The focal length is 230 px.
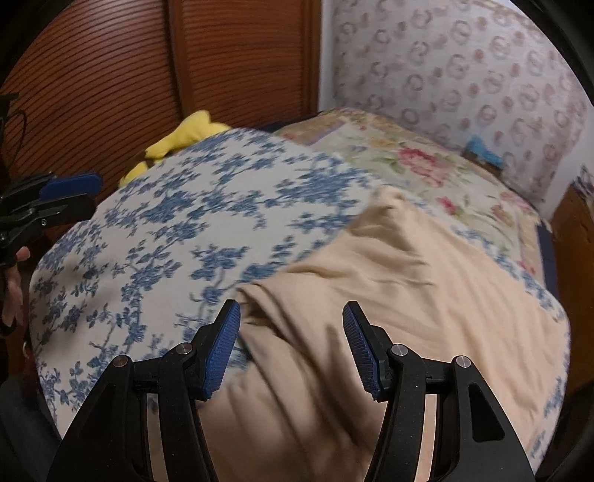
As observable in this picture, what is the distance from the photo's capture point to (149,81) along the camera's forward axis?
1.671 ft

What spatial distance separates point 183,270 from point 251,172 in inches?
6.15

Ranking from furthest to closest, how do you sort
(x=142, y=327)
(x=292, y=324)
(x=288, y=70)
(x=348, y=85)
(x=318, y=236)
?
(x=348, y=85), (x=288, y=70), (x=318, y=236), (x=142, y=327), (x=292, y=324)

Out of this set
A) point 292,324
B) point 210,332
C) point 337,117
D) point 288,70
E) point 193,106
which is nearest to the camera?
point 210,332

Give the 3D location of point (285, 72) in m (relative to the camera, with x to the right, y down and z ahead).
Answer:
(-0.026, -0.849, 0.886)

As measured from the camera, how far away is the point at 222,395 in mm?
121

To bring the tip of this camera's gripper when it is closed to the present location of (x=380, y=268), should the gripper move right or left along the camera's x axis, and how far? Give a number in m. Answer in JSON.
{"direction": "right", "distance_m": 0.069}

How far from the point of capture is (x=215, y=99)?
2.370 feet

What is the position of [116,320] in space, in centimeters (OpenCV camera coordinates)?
(-15.5, 6.6, 15.2)

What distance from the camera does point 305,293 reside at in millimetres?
145

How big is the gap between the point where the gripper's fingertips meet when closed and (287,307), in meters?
0.008

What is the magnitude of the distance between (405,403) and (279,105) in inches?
47.78

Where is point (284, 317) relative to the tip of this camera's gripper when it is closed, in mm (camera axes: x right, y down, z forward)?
(-5, 7, 6)

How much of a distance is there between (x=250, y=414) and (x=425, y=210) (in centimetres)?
26.2

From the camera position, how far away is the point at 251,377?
0.123 m

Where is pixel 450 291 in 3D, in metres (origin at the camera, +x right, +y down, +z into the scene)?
(0.143, 0.041, 0.166)

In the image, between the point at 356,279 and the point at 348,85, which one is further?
the point at 348,85

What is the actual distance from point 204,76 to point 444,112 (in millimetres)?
1732

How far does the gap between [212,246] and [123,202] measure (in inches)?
7.15

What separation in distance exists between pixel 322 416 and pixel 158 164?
0.393m

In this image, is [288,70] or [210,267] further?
[288,70]

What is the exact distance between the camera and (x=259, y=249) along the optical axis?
203 mm

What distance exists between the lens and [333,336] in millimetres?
125

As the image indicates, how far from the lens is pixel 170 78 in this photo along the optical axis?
55.7 cm

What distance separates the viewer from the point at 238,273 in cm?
18.8

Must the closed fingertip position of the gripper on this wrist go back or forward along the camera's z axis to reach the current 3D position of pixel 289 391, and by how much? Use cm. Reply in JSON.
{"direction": "back", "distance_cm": 1.9}

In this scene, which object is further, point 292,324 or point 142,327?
point 142,327
